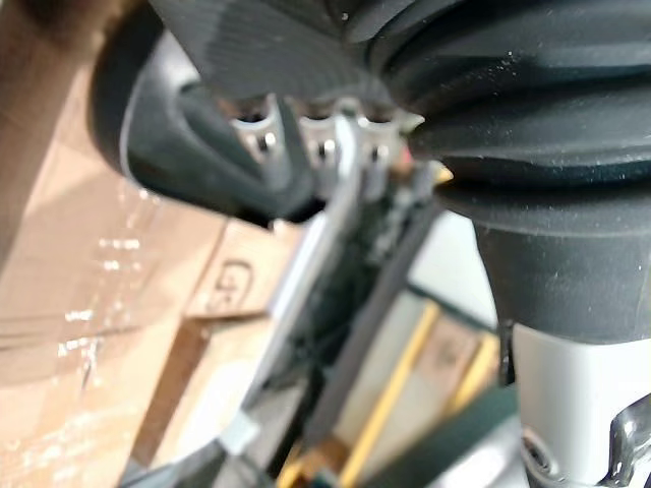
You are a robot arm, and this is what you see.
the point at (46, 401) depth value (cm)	25.1
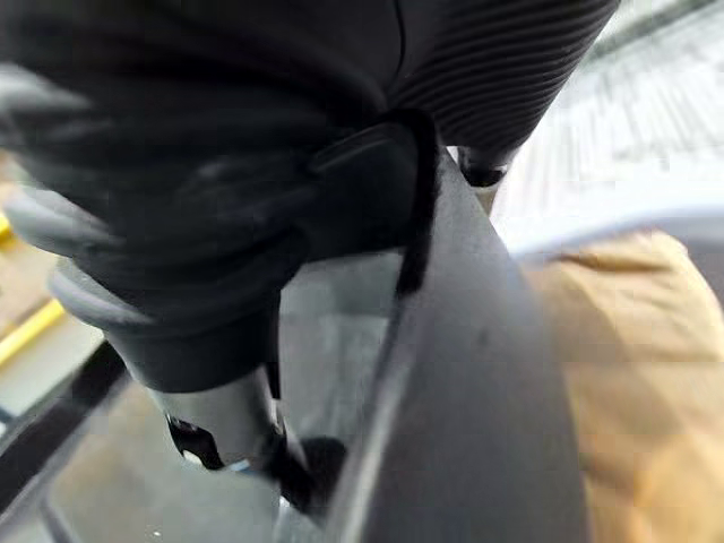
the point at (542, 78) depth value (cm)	11.1
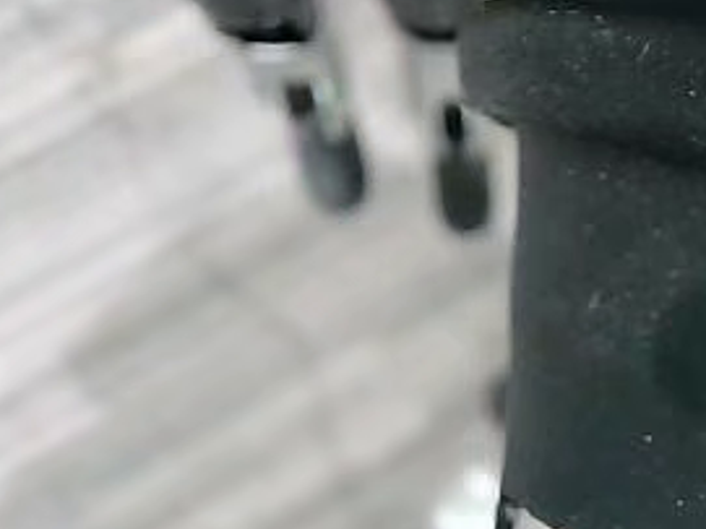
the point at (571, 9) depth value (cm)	6.7
